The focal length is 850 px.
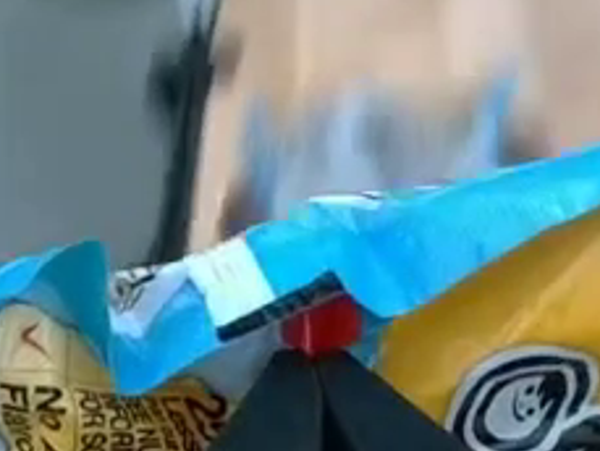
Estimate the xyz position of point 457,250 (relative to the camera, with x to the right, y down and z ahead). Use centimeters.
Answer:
(2.0, 0.3, 11.0)

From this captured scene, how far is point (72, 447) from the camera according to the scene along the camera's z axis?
105 millimetres

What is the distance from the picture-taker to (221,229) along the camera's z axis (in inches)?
17.94

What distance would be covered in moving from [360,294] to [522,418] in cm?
3.7

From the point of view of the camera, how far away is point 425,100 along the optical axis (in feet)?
1.571

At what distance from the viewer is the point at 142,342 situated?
4.01 inches

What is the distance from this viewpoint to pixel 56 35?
185.5 cm

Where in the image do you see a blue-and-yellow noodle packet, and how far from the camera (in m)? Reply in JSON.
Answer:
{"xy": [457, 350], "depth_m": 0.118}

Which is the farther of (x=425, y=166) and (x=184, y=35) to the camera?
(x=184, y=35)

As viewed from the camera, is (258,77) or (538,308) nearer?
(538,308)

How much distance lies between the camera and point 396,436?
7.9 cm

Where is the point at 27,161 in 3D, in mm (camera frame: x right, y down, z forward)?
(-535, -126, 1633)

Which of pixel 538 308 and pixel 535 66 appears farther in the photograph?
pixel 535 66

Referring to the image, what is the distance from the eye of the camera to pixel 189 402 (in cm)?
10.6

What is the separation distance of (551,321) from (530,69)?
380mm

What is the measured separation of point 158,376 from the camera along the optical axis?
0.328 ft

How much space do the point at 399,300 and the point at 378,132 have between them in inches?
14.68

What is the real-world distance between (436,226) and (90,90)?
5.540 feet
